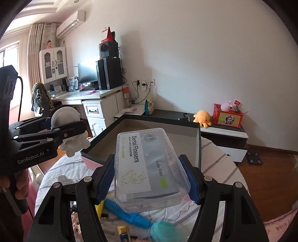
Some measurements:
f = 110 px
- farther object (the floss case at [147, 164] | the spot at [149, 54]): spot at [149, 54]
- true distance the spot at [102, 180] to the spot at [50, 113] (inches): 70
- the spot at [119, 67] depth (from camera) (inches): 49
- the spot at [218, 107] range from camera (inches): 44
- straight-line distance the spot at [119, 67] to the floss case at [147, 164] (inches): 57
- camera range to the spot at [156, 66] (inches): 48
